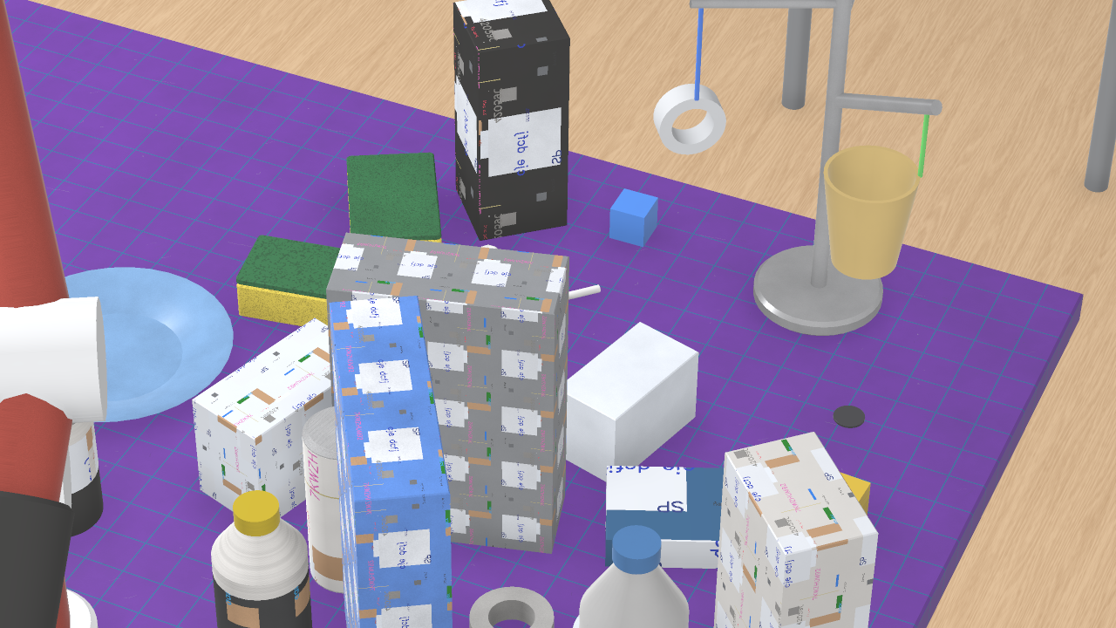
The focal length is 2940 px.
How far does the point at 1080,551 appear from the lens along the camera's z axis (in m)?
2.96

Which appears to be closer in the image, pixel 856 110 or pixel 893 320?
pixel 893 320

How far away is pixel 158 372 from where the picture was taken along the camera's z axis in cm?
220.7

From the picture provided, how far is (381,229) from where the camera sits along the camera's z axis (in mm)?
2297

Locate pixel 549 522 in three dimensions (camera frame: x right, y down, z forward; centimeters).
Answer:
(-0.6, 14.6, 204.7)

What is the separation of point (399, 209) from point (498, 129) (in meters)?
0.11

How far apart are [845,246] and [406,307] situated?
0.43 meters

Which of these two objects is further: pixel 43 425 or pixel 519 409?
pixel 519 409

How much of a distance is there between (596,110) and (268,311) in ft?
4.39

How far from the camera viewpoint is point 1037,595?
9.563 feet

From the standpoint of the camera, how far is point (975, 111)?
139.68 inches

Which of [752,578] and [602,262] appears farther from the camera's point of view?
[602,262]

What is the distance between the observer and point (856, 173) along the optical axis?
2167 mm

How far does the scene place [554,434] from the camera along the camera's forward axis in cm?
199.9

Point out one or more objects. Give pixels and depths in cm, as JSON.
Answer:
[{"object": "sponge", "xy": [394, 196], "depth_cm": 233.0}, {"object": "box", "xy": [390, 468], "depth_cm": 172.7}]

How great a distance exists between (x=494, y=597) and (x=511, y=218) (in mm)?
424

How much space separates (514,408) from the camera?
198.5 cm

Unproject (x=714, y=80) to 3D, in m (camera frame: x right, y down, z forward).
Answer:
(0.191, -0.285, 3.591)
